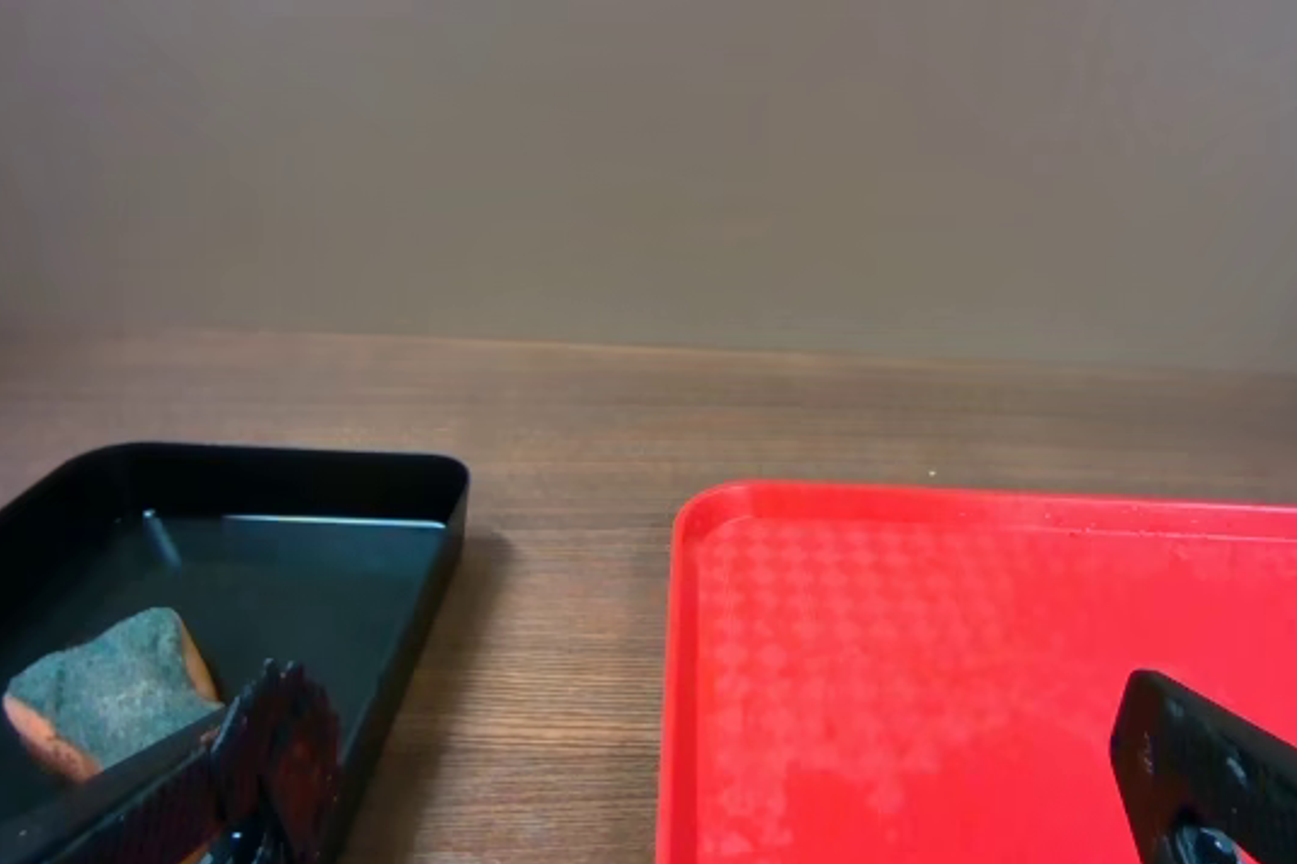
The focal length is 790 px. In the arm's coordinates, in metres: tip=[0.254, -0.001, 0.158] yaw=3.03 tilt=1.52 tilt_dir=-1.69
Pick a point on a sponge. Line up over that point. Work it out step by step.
Sponge: at (107, 686)
Spot straight below the gripper: below the picture
Gap right in the picture ≈ -0.192 m
Gap up in the picture ≈ 0.115 m
Picture right, in the arm's axes = (cos(yaw), sin(yaw)) = (cos(3.03), sin(3.03)) = (-0.994, 0.111)
Picture up, in the arm's axes = (-sin(yaw), cos(yaw)) = (-0.111, -0.994)
Move = gap right × picture right + gap up × picture up = -0.192 × (-0.994, 0.111) + 0.115 × (-0.111, -0.994) = (0.178, -0.136) m
Goal = tip + move = (0.254, -0.001) + (0.178, -0.136) = (0.432, -0.137) m
Distance to move = √(0.178² + (-0.136)²) = 0.224 m
Lined up already (within 0.02 m)? 0.224 ≥ 0.02, so no
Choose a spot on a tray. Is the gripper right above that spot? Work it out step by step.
Tray: at (313, 523)
Spot straight below the gripper: below the picture
Gap right in the picture ≈ -0.192 m
Gap up in the picture ≈ 0.250 m
Picture right, in the arm's axes = (cos(yaw), sin(yaw)) = (cos(3.03), sin(3.03)) = (-0.994, 0.111)
Picture up, in the arm's axes = (-sin(yaw), cos(yaw)) = (-0.111, -0.994)
Move = gap right × picture right + gap up × picture up = -0.192 × (-0.994, 0.111) + 0.250 × (-0.111, -0.994) = (0.163, -0.270) m
Goal = tip + move = (0.254, -0.001) + (0.163, -0.270) = (0.417, -0.271) m
Distance to move = √(0.163² + (-0.270)²) = 0.315 m
Lined up (within 0.02 m)? 0.315 ≥ 0.02, so no
